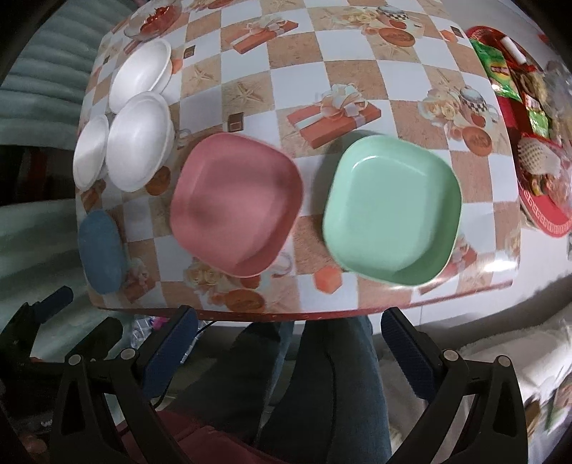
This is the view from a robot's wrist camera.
camera-to-surface at (365, 266) distance: 23 centimeters
depth at the surface at (326, 70): 21 centimeters
the surface at (149, 154) depth: 26 centimeters
the surface at (265, 138) depth: 24 centimeters
viewer distance to the surface at (351, 153): 20 centimeters
the surface at (177, 359) depth from viewpoint: 8 centimeters
